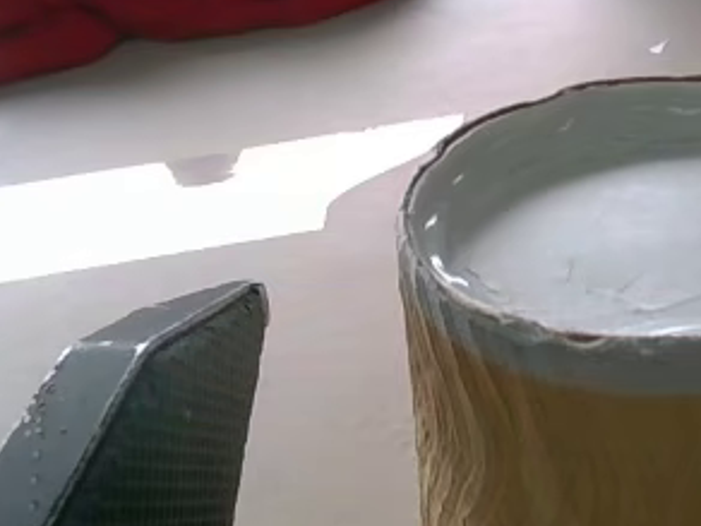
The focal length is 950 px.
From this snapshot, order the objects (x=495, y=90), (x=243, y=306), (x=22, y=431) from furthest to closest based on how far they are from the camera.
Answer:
1. (x=495, y=90)
2. (x=243, y=306)
3. (x=22, y=431)

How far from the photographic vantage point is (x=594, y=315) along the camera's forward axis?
82 mm

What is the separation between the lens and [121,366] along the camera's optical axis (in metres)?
0.07

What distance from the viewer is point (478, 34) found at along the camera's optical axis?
1.312ft

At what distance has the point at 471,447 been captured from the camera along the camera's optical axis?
0.301 ft

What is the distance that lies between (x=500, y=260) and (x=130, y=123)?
12.80 inches

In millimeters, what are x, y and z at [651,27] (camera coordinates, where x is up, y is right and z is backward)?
(96, 122, -371)

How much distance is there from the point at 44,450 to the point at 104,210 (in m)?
0.27

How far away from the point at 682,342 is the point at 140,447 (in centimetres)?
4.3

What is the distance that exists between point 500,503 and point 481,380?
0.043ft

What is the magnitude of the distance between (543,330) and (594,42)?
31.4 centimetres

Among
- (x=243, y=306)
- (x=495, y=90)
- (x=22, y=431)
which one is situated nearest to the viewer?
(x=22, y=431)

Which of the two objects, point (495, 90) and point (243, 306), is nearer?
point (243, 306)

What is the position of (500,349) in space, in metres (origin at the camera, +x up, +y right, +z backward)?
(-0.008, 0.013, -0.083)

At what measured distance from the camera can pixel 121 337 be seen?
80 millimetres

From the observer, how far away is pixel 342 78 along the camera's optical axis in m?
0.39

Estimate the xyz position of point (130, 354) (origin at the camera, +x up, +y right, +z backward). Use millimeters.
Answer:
(-7, -16, -76)

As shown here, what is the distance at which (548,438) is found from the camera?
0.08 meters

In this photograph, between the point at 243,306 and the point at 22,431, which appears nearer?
the point at 22,431

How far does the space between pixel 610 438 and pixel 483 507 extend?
19mm

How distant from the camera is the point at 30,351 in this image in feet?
0.85

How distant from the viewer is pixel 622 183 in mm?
101
